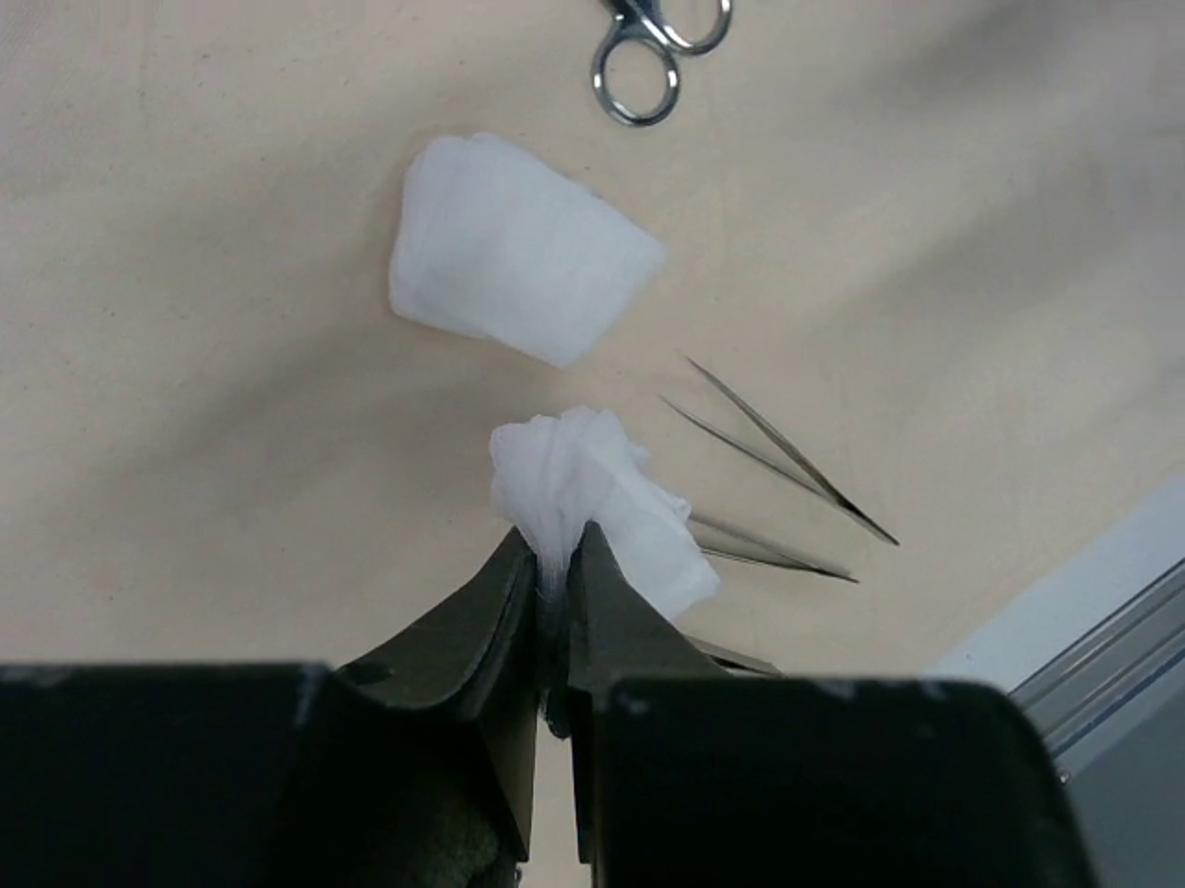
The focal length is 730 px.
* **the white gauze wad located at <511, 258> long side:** 71 millimeters
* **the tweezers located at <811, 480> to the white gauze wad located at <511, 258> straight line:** 148 millimeters
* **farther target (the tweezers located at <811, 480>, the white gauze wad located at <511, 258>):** the tweezers
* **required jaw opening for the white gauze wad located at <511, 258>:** 49 millimeters
